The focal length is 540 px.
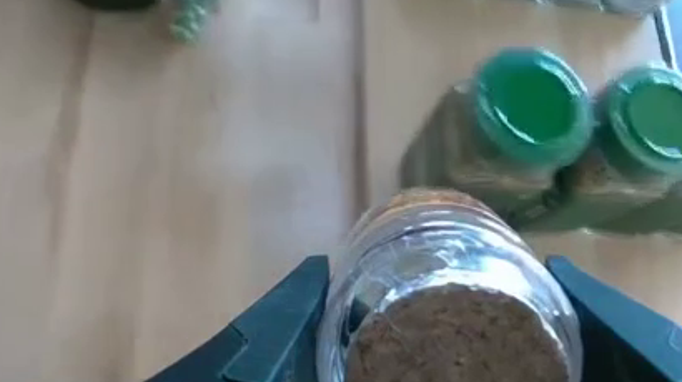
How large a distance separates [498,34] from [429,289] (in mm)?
278

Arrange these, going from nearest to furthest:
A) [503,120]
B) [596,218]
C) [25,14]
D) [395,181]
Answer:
[503,120]
[596,218]
[395,181]
[25,14]

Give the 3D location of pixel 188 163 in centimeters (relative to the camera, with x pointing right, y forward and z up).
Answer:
(-8.4, 30.9, 1.5)

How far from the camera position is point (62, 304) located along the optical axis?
0.279 m

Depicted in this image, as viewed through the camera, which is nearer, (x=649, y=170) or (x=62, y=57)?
(x=649, y=170)

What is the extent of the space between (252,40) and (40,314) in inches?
7.46

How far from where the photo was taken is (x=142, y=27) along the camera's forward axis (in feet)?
1.076

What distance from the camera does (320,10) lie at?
350mm

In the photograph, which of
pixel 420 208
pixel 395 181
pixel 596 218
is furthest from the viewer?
pixel 395 181

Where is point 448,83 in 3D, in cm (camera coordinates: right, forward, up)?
(6.0, 29.7, 6.0)

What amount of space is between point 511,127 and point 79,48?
10.19 inches

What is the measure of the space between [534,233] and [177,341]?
0.623 ft

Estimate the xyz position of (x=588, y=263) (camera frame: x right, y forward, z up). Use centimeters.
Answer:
(13.1, 27.6, -3.8)

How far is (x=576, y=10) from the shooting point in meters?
0.324

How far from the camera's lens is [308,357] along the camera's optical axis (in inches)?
3.10

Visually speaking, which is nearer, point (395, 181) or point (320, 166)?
point (395, 181)

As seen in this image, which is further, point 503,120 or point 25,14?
point 25,14

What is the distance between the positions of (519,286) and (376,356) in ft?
0.068

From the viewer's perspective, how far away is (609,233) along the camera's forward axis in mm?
272

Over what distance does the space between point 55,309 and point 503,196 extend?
8.82 inches

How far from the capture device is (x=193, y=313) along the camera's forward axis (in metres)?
0.286

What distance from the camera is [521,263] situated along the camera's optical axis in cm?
7.5

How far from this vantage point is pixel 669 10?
1.297 ft
